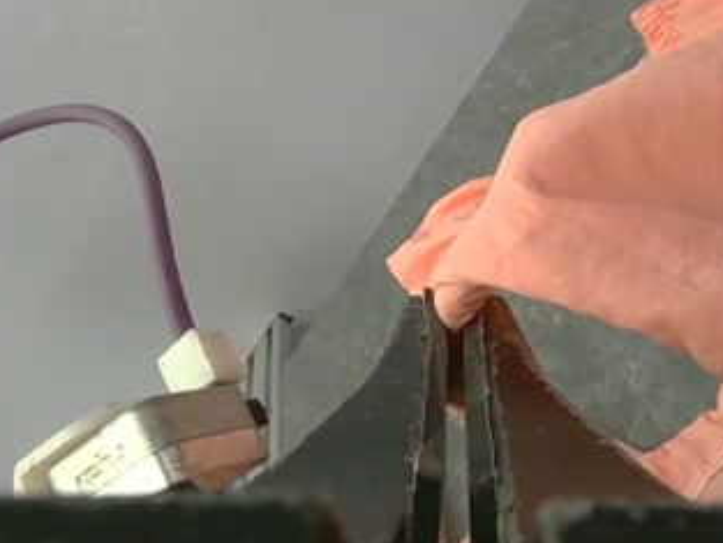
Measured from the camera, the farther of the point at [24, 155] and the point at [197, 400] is the point at [24, 155].
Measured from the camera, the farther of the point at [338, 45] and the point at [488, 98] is the point at [338, 45].
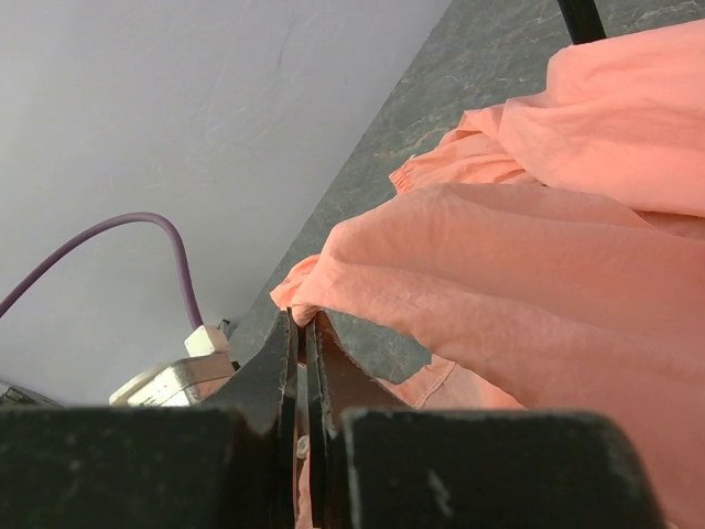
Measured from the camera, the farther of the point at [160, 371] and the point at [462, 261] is the point at [160, 371].
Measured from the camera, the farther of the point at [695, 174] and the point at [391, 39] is the point at [391, 39].
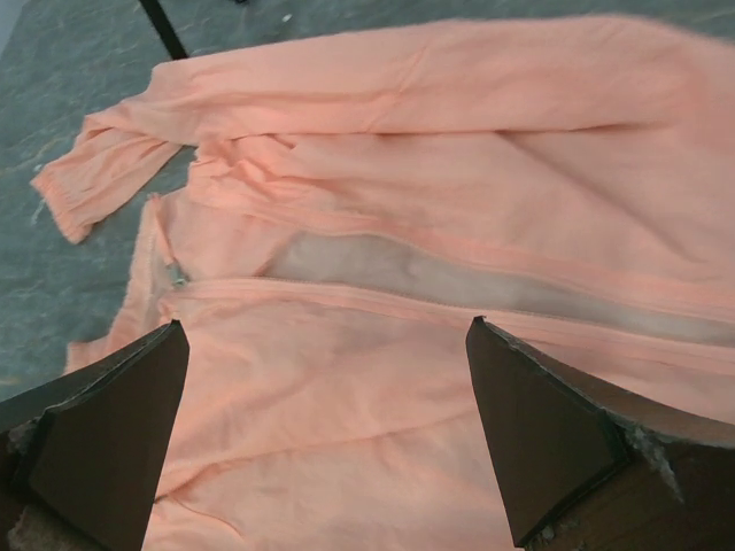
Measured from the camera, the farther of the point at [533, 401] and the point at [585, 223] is the point at [585, 223].
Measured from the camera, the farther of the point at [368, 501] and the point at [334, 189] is the point at [334, 189].
